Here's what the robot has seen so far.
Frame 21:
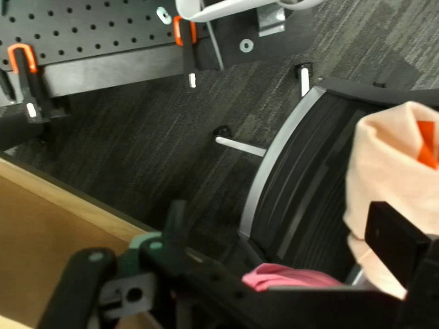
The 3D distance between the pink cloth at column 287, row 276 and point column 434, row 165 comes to 6.0 inches.
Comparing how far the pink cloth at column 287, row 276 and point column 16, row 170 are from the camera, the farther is point column 16, row 170.
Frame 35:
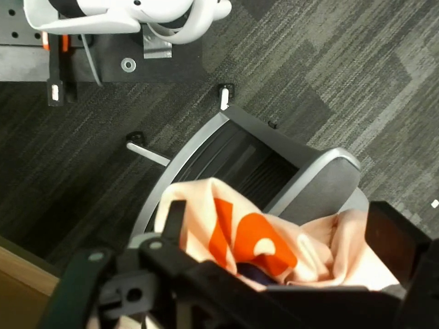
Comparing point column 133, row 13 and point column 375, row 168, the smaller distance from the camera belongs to point column 133, row 13.
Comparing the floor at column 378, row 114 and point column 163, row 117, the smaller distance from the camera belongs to point column 163, row 117.
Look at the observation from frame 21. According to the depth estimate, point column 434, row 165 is 9.1 inches from the camera.
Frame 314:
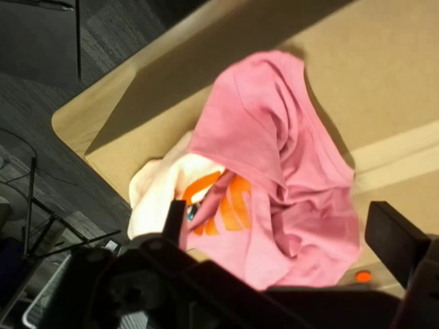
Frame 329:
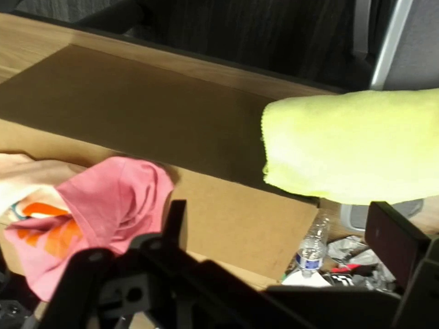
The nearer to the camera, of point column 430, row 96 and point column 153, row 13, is point column 430, row 96.
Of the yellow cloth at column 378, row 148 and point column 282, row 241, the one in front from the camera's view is the yellow cloth at column 378, row 148.
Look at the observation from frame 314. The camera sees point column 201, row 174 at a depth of 13.2 inches.
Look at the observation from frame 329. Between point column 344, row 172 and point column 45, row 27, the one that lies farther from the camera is point column 45, row 27.
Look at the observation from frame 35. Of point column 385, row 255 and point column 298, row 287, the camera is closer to point column 298, row 287.
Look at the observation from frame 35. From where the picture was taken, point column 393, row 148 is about 66.2 inches away.
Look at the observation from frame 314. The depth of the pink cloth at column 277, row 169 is 12.4 inches.
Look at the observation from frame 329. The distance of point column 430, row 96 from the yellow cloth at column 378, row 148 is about 1.7 inches.
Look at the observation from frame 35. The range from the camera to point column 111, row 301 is 4.3 inches.
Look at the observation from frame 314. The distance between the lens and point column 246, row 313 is 3.0 inches.
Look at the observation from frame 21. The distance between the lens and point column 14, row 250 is 17.2 inches.
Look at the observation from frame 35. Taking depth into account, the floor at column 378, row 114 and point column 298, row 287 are 66.8 inches apart.
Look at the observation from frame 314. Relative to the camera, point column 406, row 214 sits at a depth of 17.0 inches.
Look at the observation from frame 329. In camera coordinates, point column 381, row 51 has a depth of 8.3 inches.
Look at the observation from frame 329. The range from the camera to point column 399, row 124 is 8.5 inches.
